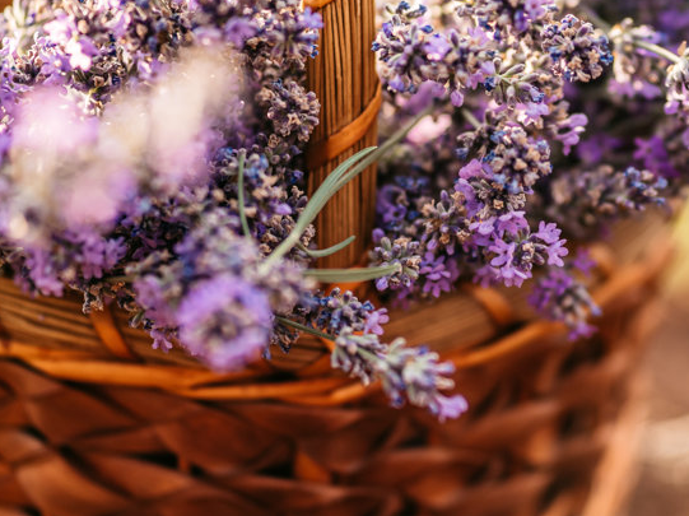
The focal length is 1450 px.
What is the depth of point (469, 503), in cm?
45.9
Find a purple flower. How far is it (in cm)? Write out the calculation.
Position in the image: (226, 322)
Opposite edges: (176, 316), (273, 326)
Size in the image = sqrt((273 - 176)**2 + (326 - 316)**2) = 98 px
Physical size ~ 2.2 cm
Distance = focal length * physical size / size in the image = 1450 * 2.2 / 98 = 32.6 cm
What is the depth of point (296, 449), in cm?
41.9
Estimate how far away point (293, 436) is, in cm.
41.6
